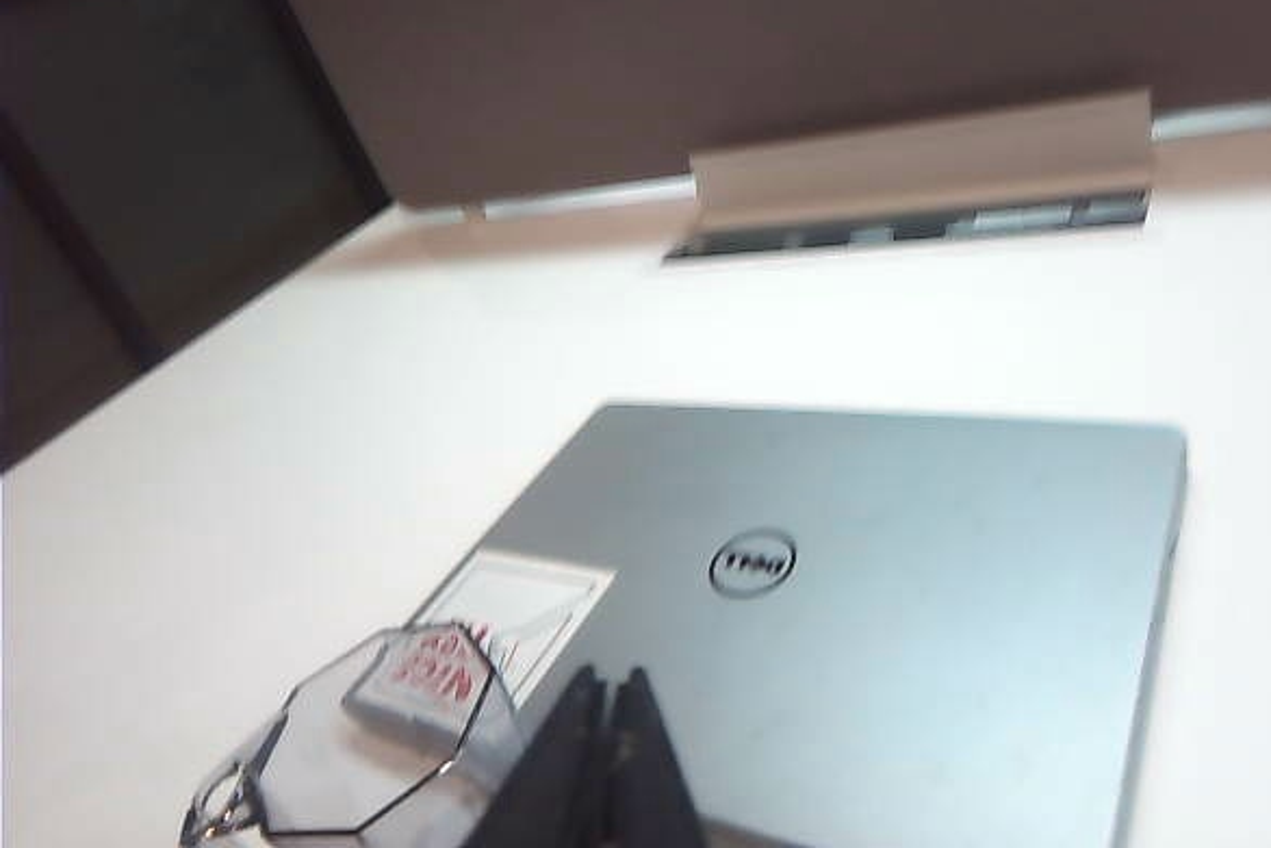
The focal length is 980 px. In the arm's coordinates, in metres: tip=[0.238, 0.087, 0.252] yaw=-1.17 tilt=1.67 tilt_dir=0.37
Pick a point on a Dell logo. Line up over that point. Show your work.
Dell logo: at (753, 562)
Where the gripper would land: below the image
Error right in the image ≈ -0.036 m
Error up in the image ≈ 0.280 m
Image right, in the arm's axes = (cos(yaw), sin(yaw)) = (cos(-1.17), sin(-1.17)) = (0.390, -0.921)
Image up, in the arm's axes = (-sin(yaw), cos(yaw)) = (0.921, 0.390)
Move = error right * image right + error up * image up = -0.036 * (0.390, -0.921) + 0.280 * (0.921, 0.390) = (0.244, 0.142) m
New position = tip + move = (0.238, 0.087) + (0.244, 0.142) = (0.482, 0.229) m
Distance to move = sqrt(0.244^2 + 0.142^2) = 0.282 m
Lined up before moving (within 0.02 m)? 0.282 >= 0.02, so no
